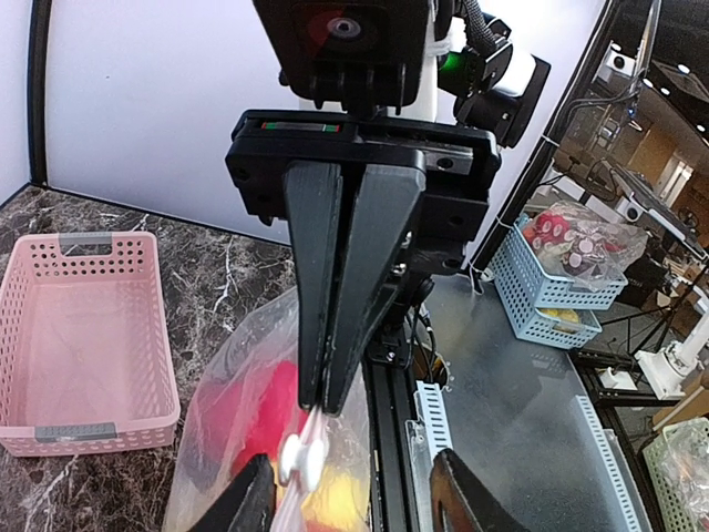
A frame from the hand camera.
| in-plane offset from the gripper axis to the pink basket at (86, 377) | left: 314 millimeters; down: 184 millimeters |
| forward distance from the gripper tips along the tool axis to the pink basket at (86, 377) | 221 millimeters |
